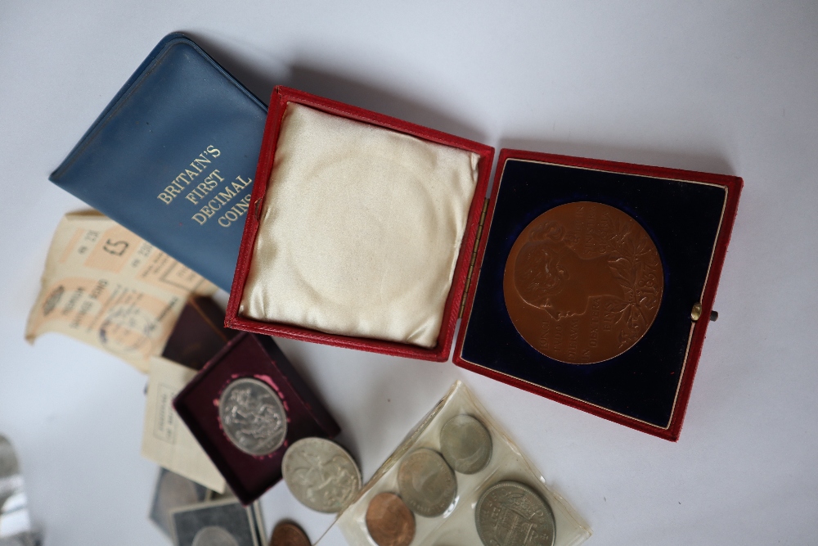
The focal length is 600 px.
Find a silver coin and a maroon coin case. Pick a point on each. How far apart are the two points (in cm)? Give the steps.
Silver coin: at (253, 417), depth ≈ 29.6 cm
Maroon coin case: at (209, 423), depth ≈ 30.2 cm
Offset across the image ≈ 2.4 cm
Depth offset = 30.2 − 29.6 = 0.6 cm
Total distance = √(offset across the image² + depth offset²) = √(2.4² + 0.6²) = 2.5 cm
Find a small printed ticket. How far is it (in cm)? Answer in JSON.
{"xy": [112, 290], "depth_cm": 32.8}
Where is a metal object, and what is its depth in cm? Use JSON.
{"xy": [583, 283], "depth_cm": 23.3}
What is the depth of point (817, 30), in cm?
22.4
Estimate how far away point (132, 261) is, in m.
0.318
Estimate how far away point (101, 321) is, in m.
0.337
